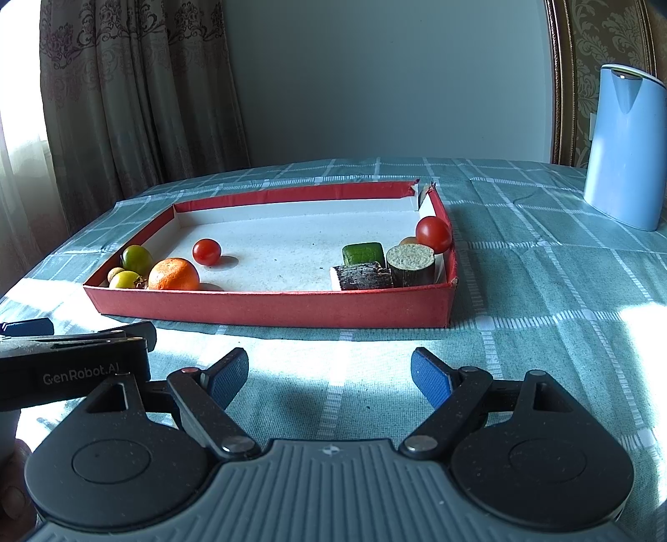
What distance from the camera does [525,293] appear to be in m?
0.201

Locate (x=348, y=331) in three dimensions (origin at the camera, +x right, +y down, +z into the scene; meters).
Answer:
(0.011, 0.033, 0.196)

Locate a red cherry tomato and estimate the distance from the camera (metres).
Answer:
(206,251), 0.271 metres

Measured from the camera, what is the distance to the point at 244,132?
48.10 inches

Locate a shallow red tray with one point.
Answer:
(271, 311)

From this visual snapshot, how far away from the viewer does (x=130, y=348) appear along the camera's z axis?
0.096 meters

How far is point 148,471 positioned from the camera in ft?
0.142

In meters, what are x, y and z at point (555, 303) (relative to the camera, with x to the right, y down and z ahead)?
(0.164, 0.018, 0.184)

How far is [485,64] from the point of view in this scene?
73.5 centimetres

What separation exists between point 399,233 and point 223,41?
50.60 inches

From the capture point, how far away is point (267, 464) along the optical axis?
0.164 feet

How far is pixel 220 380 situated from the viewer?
0.098 meters

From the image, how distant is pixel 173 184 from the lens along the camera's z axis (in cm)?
63.8

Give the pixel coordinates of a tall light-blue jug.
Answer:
[623,145]

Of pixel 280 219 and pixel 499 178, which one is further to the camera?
pixel 499 178

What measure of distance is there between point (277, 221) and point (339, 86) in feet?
2.983

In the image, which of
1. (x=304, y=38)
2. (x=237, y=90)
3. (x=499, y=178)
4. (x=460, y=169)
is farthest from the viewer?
(x=237, y=90)

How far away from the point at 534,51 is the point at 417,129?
52.5 cm

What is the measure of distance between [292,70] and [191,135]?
46.6 cm

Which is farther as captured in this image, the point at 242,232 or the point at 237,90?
the point at 237,90
